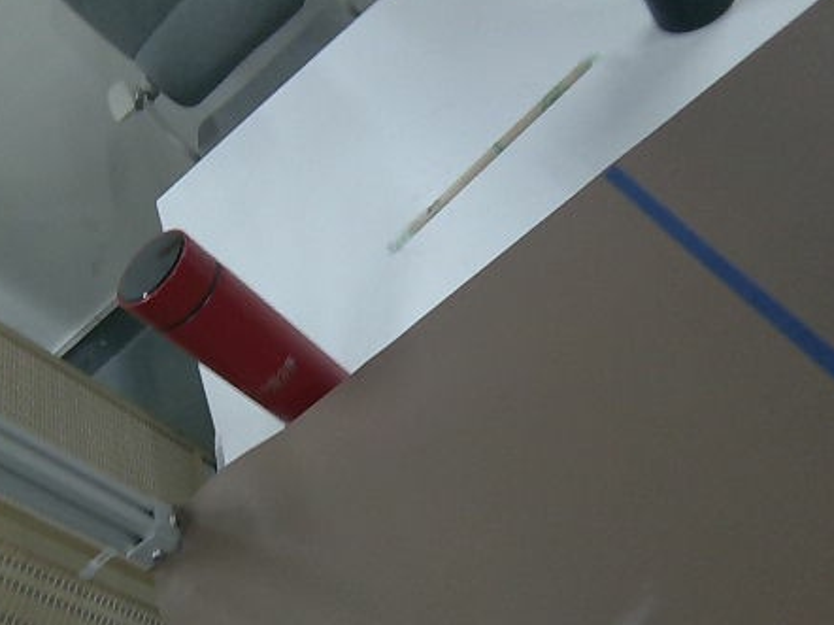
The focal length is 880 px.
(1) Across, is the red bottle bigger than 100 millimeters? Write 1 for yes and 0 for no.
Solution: 0
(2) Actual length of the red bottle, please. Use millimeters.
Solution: around 156 millimeters
